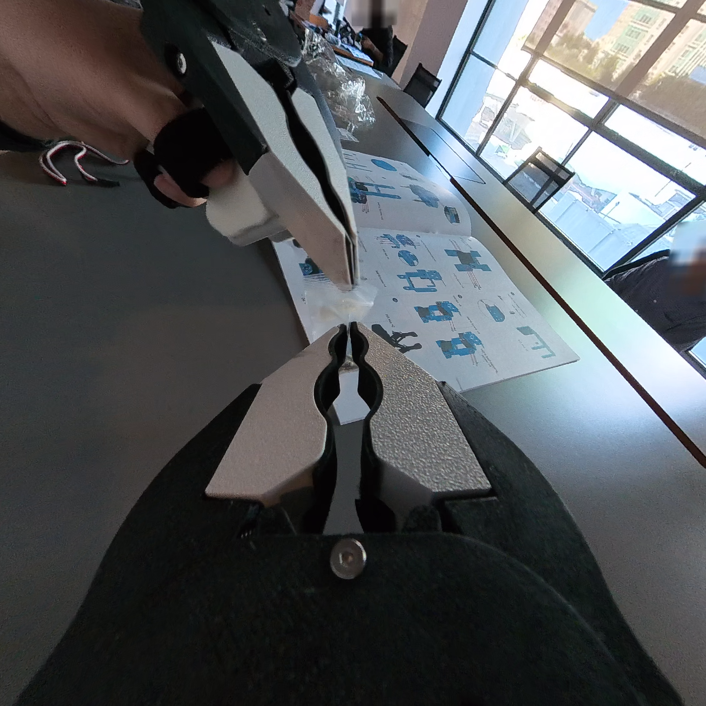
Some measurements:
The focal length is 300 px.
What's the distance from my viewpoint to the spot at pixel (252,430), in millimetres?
79 mm
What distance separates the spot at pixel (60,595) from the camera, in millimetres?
107 mm
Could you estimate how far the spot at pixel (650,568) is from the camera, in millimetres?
193 mm
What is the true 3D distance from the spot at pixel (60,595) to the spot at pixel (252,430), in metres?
0.107 m
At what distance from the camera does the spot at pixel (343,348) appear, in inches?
5.1 in
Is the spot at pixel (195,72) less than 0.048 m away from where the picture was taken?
no
